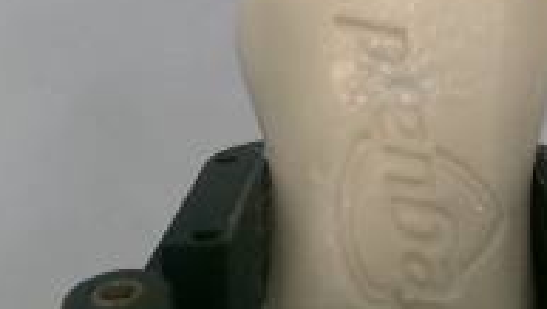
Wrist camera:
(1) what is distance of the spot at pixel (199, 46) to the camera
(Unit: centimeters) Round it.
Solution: 17
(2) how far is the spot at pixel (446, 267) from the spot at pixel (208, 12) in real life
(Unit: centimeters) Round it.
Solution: 12
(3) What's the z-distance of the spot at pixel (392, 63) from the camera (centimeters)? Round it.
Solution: 7
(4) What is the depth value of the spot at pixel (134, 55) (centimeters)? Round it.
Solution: 17
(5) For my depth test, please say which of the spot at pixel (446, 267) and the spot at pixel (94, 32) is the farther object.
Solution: spot at pixel (94, 32)
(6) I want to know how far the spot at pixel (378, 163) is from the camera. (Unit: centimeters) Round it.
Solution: 7
